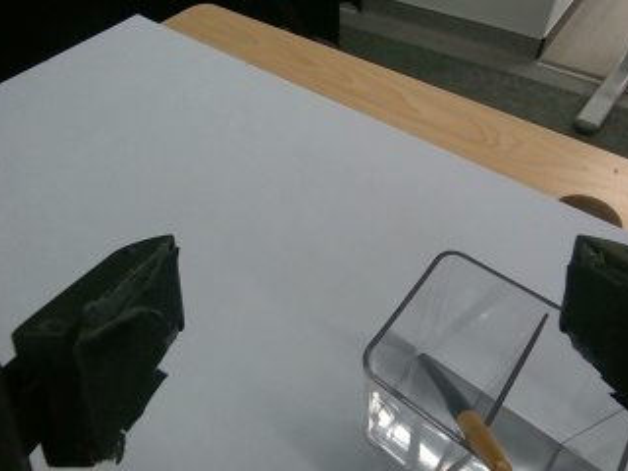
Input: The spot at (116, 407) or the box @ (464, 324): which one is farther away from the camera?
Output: the box @ (464, 324)
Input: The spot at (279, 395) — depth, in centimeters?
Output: 23.8 cm
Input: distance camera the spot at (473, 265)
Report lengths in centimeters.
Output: 16.0 cm
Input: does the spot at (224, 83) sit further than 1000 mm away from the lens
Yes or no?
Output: no
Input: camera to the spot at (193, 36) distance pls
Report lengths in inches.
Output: 21.0 in
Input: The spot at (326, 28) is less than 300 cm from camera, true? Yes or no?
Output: yes
